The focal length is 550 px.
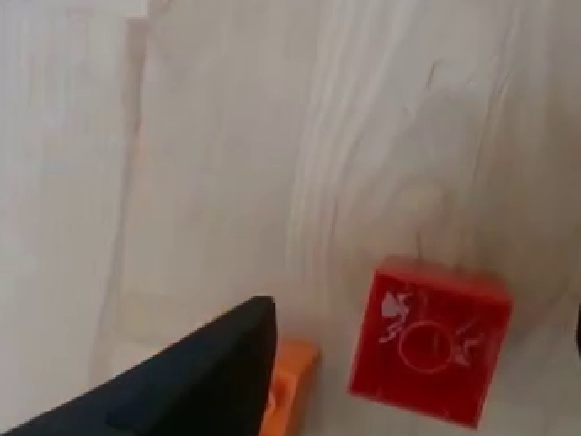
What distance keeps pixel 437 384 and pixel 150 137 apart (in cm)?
9.7

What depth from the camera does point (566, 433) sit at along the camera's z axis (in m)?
0.130

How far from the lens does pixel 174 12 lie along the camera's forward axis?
148 mm

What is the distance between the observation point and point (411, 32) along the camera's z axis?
133 millimetres

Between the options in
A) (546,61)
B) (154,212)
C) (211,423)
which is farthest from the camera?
(154,212)

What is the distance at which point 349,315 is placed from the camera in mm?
143

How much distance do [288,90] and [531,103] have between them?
0.199ft

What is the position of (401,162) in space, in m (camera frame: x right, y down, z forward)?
(0.028, -0.014, 0.136)

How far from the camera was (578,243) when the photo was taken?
0.413ft

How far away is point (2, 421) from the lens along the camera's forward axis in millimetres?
172

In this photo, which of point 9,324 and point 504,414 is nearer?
point 504,414

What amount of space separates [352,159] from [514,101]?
0.042m

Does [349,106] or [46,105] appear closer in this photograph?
[349,106]

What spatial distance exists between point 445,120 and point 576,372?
0.238 feet

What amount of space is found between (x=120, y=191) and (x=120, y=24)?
0.044 m

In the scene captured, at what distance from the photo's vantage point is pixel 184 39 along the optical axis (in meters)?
0.147

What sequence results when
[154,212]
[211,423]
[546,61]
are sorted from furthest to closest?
[154,212] > [546,61] > [211,423]

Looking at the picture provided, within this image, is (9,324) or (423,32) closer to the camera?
(423,32)

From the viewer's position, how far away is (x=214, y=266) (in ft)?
0.495

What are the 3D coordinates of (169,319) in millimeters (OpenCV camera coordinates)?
(-32, 28, 156)

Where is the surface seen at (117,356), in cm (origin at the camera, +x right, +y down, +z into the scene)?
(-4.8, 3.9, 16.1)

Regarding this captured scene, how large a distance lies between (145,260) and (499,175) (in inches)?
3.81

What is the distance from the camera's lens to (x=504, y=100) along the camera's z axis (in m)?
0.128
